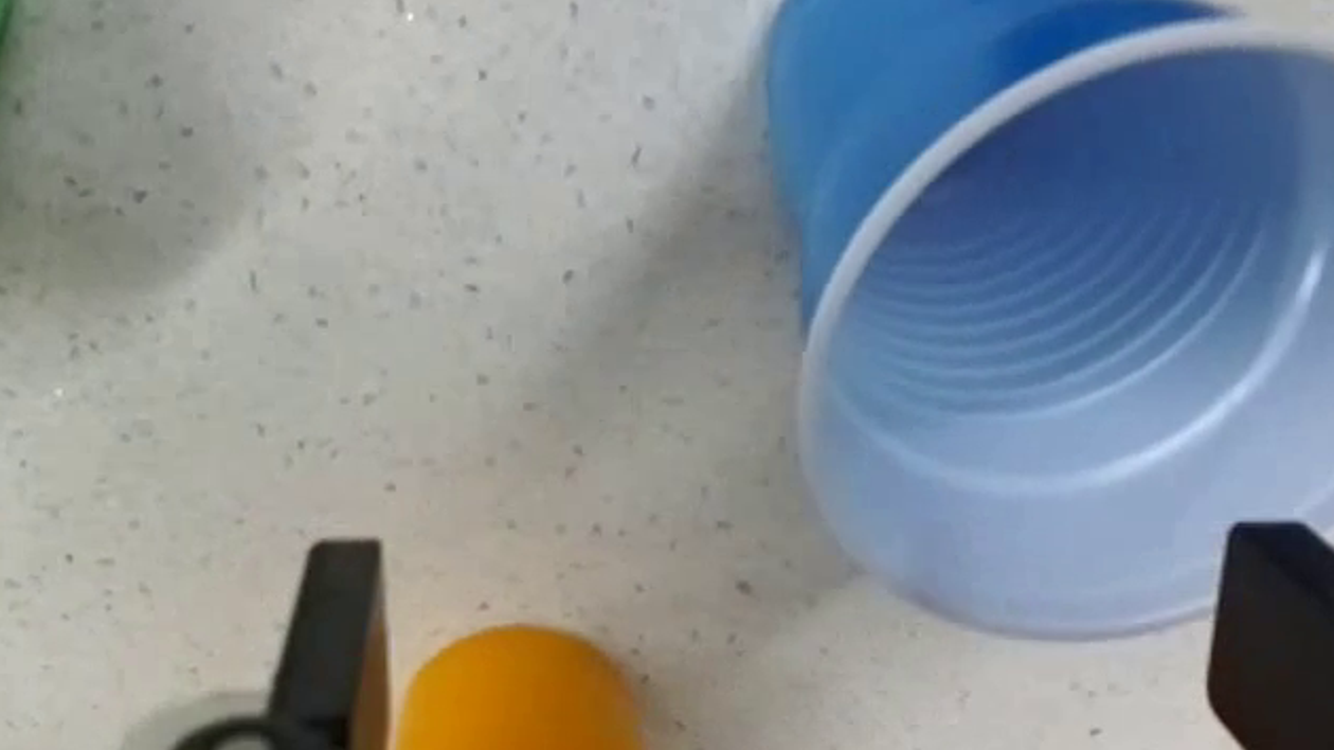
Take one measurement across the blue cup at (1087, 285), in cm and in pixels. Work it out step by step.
Physical span ≈ 9.2 cm
Endpoints: (958, 619), (1197, 3)
Span in pixels = √((1197 − 958)² + (619 − 3)²) = 661 px
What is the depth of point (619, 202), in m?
0.315
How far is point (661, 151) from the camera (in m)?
0.310
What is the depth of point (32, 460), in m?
0.342
